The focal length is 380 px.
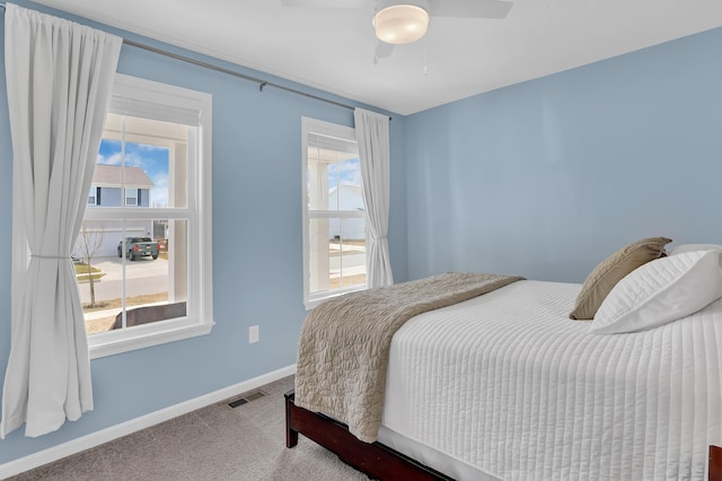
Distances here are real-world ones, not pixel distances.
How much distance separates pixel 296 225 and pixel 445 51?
1.73 m

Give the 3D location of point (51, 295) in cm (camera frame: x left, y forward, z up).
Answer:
(158, 191, -28)

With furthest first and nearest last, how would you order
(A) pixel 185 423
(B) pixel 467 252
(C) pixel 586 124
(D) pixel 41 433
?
(B) pixel 467 252
(C) pixel 586 124
(A) pixel 185 423
(D) pixel 41 433

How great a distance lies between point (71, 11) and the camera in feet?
6.82

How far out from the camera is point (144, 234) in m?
2.47

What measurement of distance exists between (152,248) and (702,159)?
3699mm

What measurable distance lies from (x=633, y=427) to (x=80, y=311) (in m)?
2.44

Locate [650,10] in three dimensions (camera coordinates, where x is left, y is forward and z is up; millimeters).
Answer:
(-1695, 2201, 1345)

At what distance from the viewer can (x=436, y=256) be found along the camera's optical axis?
4004 millimetres

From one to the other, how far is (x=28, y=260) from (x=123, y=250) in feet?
1.57

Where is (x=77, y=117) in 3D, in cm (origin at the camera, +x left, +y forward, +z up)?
(152, 201, 66)

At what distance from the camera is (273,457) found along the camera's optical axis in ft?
6.47

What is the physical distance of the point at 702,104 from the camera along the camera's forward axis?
8.16 feet

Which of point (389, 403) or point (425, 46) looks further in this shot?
point (425, 46)

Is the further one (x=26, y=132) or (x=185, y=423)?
(x=185, y=423)

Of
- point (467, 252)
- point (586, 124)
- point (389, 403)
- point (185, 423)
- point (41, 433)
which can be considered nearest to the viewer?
point (389, 403)

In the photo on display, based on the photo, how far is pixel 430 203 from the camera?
4031mm

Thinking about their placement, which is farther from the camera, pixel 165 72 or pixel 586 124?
pixel 586 124

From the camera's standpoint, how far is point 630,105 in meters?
2.76

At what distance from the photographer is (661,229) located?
2639 mm

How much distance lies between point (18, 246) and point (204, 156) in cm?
114

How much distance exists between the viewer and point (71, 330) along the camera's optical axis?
196 centimetres

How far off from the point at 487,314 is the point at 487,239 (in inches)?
79.1
